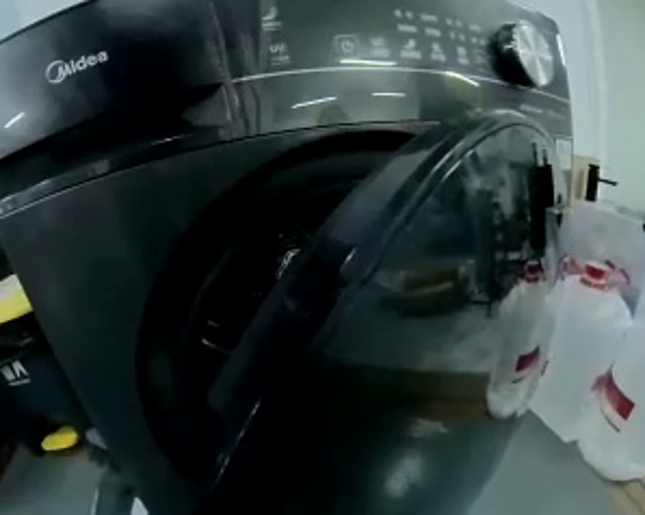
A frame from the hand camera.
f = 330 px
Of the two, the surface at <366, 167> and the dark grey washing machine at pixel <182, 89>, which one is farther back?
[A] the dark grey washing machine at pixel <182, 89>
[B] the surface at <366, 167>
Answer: [B]
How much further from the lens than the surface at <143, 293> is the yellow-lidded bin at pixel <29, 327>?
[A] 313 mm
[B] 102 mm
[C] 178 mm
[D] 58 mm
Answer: [A]
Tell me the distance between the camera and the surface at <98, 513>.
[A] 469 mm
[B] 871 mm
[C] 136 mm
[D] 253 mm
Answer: [A]
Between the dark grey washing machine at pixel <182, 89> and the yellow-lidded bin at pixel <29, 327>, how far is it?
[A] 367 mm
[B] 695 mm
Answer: [B]
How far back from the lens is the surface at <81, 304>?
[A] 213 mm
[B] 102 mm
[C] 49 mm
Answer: [A]
